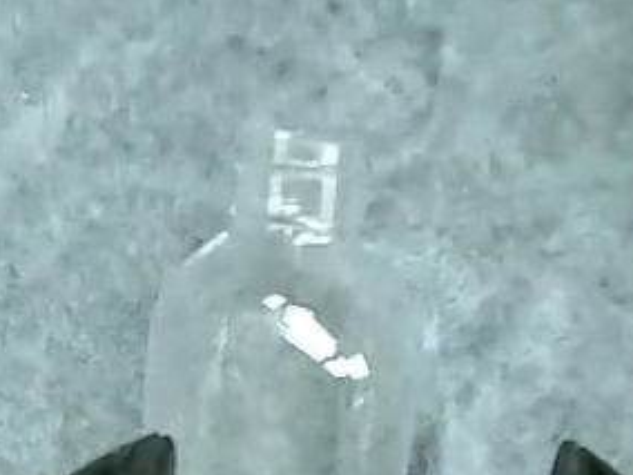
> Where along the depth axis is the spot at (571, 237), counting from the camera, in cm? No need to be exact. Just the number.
17
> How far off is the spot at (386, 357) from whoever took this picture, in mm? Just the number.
174
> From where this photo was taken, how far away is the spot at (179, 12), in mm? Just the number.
158
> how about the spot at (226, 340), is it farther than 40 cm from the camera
no
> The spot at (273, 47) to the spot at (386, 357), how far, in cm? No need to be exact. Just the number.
6
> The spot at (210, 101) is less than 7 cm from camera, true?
no
